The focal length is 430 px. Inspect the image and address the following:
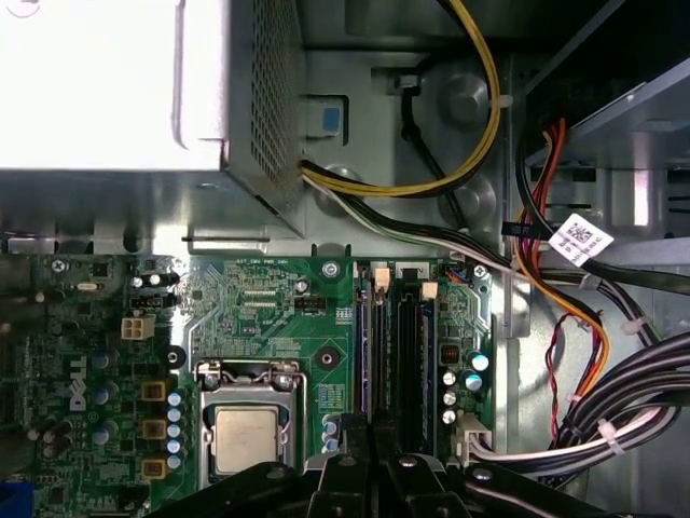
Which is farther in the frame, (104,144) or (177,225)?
(177,225)

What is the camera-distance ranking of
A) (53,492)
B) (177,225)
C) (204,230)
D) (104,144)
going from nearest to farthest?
1. (104,144)
2. (177,225)
3. (204,230)
4. (53,492)

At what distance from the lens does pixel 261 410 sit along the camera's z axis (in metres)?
0.201

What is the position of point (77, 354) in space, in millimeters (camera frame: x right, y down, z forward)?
(-129, 44, 206)

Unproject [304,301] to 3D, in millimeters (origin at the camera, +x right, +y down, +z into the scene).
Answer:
(-18, 18, 204)

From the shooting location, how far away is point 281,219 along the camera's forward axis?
0.138 metres

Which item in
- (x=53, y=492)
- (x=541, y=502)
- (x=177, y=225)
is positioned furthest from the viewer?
(x=53, y=492)

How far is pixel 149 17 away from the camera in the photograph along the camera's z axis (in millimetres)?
67

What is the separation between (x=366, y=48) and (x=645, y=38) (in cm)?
12.7

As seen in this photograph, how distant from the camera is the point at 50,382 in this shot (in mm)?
206

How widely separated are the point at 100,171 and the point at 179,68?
0.021m

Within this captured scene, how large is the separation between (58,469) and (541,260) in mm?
247

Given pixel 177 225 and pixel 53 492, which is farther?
pixel 53 492

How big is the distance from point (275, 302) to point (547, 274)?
0.125m

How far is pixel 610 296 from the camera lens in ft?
0.580

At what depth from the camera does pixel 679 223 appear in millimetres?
215

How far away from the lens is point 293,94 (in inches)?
6.40

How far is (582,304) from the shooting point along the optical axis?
18.8 cm

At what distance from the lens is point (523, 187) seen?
14.7 cm

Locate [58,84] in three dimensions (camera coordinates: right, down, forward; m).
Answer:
(-0.045, -0.028, 0.067)

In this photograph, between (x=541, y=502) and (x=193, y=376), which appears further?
(x=193, y=376)

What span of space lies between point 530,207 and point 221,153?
4.50 inches

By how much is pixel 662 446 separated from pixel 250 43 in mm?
270
